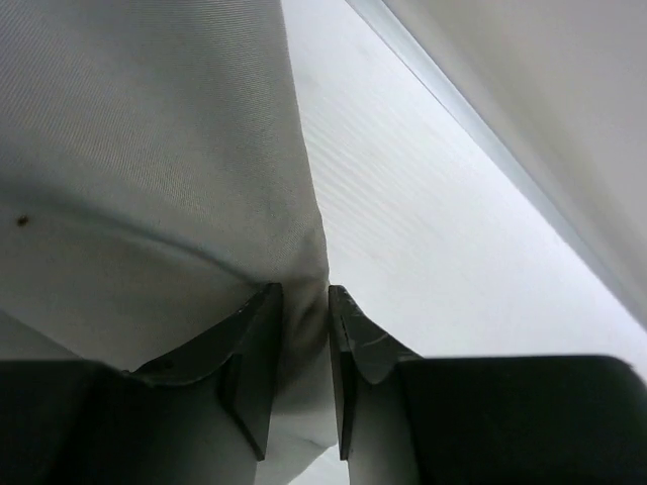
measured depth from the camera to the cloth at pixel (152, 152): 14 centimetres
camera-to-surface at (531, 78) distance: 20 centimetres
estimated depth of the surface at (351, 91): 19 centimetres
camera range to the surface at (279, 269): 15 centimetres
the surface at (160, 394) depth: 4 centimetres
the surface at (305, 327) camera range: 16 centimetres
